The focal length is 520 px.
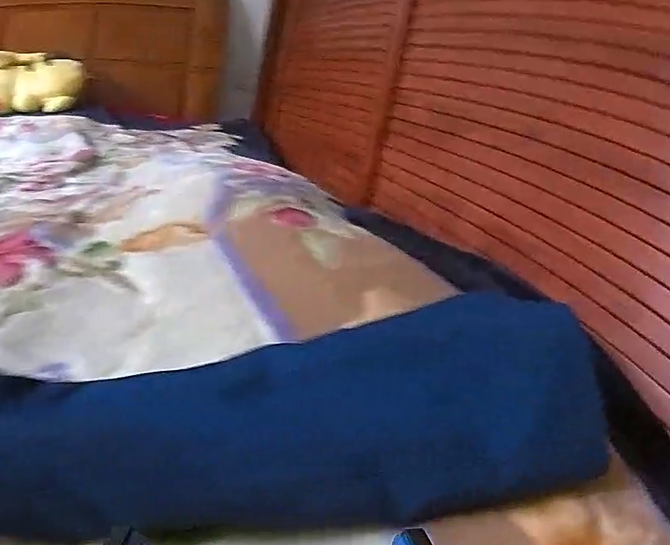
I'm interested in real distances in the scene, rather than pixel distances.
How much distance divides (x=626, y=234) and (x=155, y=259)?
42.4 centimetres

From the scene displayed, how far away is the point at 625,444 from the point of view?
0.25 meters

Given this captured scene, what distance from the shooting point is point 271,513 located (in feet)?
0.57

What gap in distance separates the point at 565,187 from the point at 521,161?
7.5 centimetres

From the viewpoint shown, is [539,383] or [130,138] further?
[130,138]

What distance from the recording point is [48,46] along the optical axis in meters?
1.34

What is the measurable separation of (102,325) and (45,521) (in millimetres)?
180

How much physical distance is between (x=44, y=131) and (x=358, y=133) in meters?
0.74

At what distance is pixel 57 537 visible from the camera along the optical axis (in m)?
0.15

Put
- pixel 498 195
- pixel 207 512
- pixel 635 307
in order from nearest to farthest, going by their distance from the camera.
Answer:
pixel 207 512, pixel 635 307, pixel 498 195

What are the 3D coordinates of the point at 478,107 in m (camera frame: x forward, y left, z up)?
(0.637, -0.189, 0.222)

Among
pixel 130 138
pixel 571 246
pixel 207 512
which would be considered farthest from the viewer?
pixel 130 138

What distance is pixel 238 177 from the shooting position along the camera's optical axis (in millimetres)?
545

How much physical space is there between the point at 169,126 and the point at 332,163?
517 mm

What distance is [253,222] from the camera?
0.46m

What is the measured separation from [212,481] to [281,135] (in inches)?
48.19

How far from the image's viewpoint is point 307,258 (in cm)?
39.4

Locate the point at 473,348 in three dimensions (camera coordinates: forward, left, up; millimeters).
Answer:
(221, -61, -31)

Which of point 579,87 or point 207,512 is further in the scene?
point 579,87

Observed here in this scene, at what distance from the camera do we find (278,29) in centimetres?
133.6

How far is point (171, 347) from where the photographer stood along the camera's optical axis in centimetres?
29.9

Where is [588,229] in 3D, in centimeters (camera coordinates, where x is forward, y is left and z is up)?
(47.7, -25.4, 5.6)

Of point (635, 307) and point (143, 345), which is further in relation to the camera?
point (635, 307)
